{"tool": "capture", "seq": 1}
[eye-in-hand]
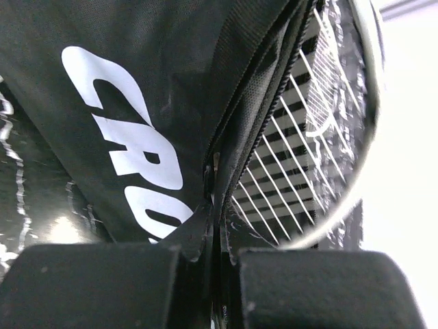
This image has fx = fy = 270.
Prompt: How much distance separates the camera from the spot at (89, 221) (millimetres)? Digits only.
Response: 243

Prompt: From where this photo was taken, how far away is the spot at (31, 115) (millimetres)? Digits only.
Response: 203

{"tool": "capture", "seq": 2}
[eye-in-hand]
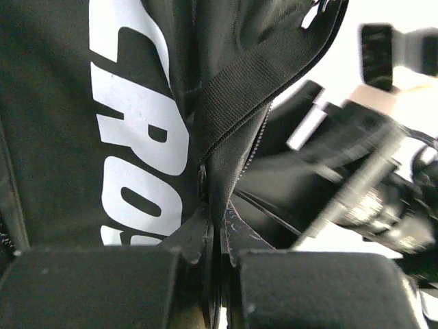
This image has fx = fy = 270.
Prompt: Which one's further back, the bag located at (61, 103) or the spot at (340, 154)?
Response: bag located at (61, 103)

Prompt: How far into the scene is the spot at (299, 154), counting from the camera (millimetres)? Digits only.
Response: 146

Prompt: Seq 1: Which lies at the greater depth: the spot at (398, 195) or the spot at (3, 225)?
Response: spot at (398, 195)

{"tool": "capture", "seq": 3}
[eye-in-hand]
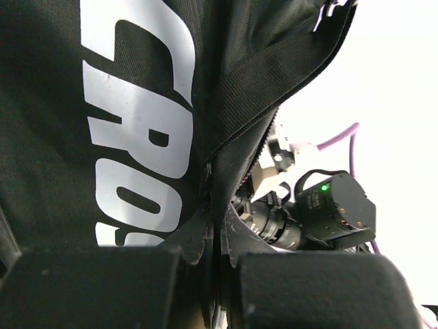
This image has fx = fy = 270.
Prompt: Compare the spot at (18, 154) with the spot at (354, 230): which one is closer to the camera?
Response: spot at (18, 154)

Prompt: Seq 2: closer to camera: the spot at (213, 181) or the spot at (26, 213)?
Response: spot at (213, 181)

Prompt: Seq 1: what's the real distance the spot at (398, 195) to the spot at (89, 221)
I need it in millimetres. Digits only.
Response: 696

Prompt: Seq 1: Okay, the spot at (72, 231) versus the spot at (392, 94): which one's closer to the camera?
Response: spot at (72, 231)

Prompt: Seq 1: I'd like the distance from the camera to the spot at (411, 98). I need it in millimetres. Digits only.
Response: 615

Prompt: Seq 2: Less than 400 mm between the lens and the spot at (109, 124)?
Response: Yes.

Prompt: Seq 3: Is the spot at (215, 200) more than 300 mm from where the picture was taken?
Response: No.

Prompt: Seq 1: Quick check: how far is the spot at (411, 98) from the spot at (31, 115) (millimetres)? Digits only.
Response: 731

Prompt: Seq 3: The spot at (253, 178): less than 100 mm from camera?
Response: No.

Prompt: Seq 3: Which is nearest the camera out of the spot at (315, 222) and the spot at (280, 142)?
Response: spot at (280, 142)

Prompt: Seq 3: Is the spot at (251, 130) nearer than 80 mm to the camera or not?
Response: No.

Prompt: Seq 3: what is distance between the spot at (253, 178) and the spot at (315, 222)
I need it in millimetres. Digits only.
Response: 81

